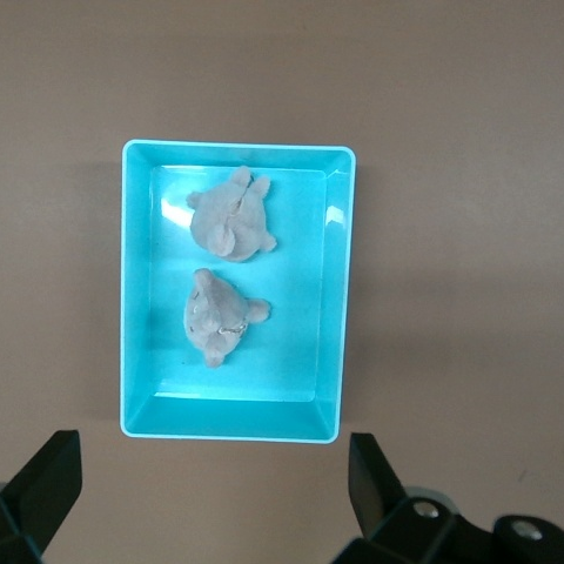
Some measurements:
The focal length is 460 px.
**Question:** How far is the container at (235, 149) from my fingertips? Round it.
**Answer:** Around 38 cm

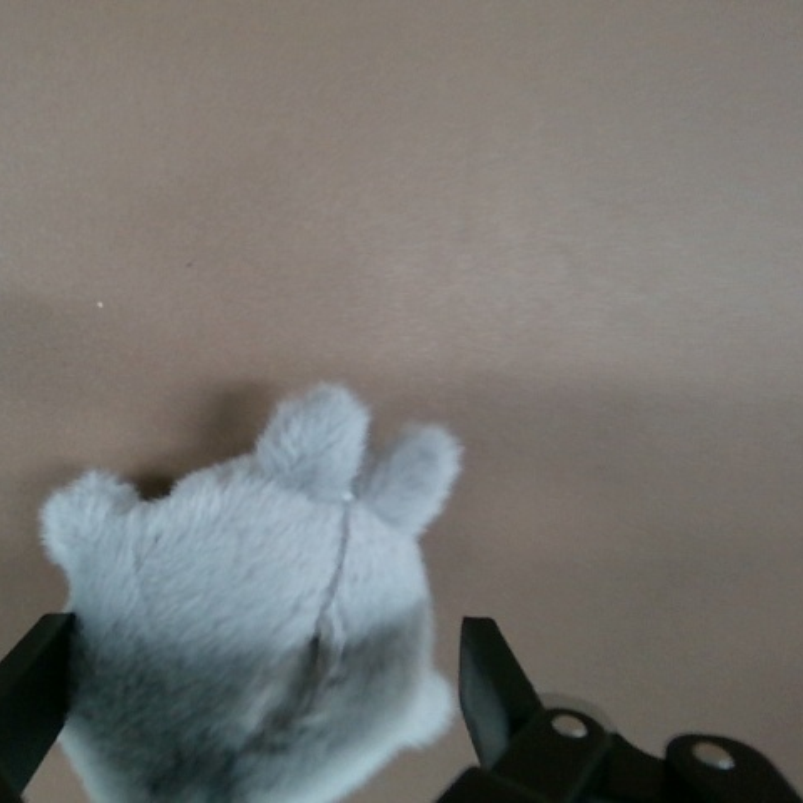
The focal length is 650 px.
**Question:** How far is the grey plush toy from my fingertips? Round it.
**Answer:** Around 4 cm

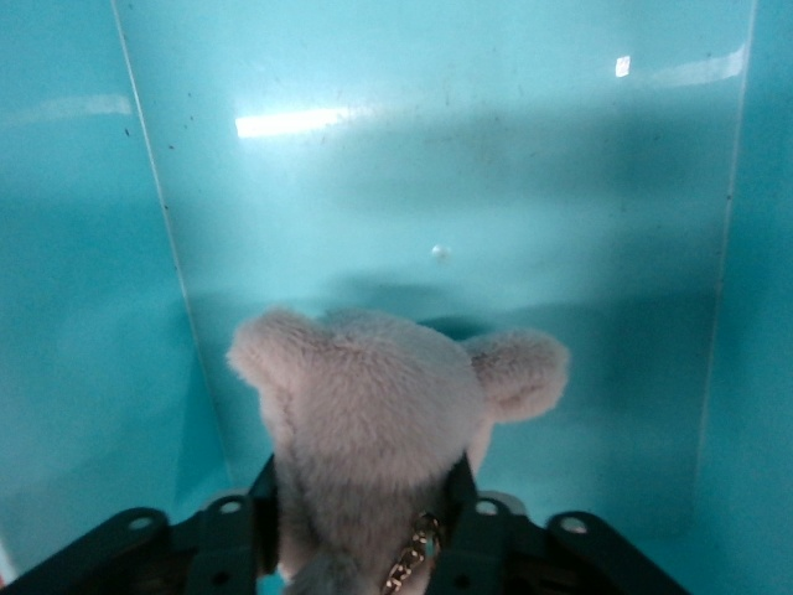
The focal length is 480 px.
**Question:** How far is the grey plush toy from my fingertips? Round it.
**Answer:** Around 4 cm

